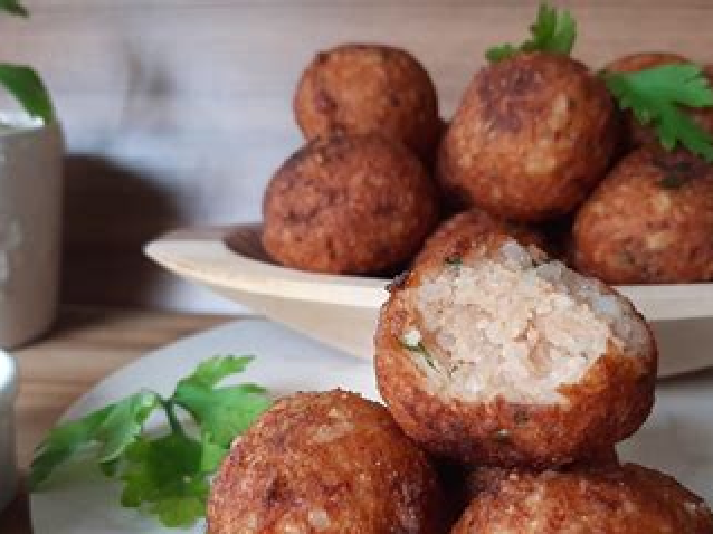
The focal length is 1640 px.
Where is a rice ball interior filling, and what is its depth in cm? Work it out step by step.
Location: (515, 327)
Edge pixels: (403, 329), (642, 325)
Span in pixels = sqrt((642 - 403)**2 + (329 - 325)**2) = 239 px
Actual span ~ 3.8 cm
Distance from the camera = focal length * actual span / span in pixels = 1640 * 3.8 / 239 = 26.1 cm
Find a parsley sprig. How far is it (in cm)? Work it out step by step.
Location: (168, 452)
Edge pixels: (32, 488), (269, 401)
Span in pixels = sqrt((269 - 32)**2 + (488 - 401)**2) = 252 px
Actual span ~ 4.9 cm
Distance from the camera = focal length * actual span / span in pixels = 1640 * 4.9 / 252 = 31.9 cm
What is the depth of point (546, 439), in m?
0.251
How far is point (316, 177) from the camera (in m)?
0.345
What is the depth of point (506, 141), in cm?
32.9
